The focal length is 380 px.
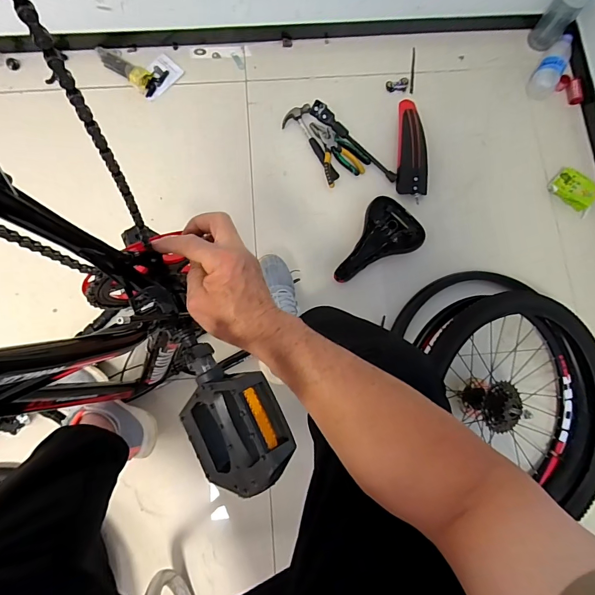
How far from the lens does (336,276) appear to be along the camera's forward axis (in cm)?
92.2

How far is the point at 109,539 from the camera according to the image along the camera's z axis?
85.5 cm

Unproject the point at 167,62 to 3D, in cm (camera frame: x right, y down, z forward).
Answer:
(-35.5, -64.4, 99.0)

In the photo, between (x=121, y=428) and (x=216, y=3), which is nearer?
(x=121, y=428)

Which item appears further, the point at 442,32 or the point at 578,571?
the point at 442,32

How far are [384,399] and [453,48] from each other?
42.65 inches

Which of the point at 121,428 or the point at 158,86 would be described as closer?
the point at 121,428

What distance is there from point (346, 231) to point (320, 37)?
0.570 meters

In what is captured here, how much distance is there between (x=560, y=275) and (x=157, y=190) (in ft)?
3.473

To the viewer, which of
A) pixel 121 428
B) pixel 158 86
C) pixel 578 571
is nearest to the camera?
pixel 578 571

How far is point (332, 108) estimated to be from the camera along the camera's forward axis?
976 millimetres

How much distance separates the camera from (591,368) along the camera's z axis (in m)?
0.869

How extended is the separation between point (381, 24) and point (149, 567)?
1429mm

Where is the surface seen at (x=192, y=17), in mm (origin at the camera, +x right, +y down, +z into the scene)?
(-270, -720, 921)

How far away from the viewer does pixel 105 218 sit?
0.925m

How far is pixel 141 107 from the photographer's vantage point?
38.83 inches

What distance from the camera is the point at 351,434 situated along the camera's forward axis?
1.062 ft

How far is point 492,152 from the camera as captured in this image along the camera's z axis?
38.68 inches

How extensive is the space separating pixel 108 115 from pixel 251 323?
0.929m

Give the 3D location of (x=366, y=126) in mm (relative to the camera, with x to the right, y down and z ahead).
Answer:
(183, -459, 976)

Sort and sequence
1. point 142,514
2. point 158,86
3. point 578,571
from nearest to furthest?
point 578,571, point 142,514, point 158,86

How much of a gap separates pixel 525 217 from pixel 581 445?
555 mm

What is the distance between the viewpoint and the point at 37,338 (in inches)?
36.15
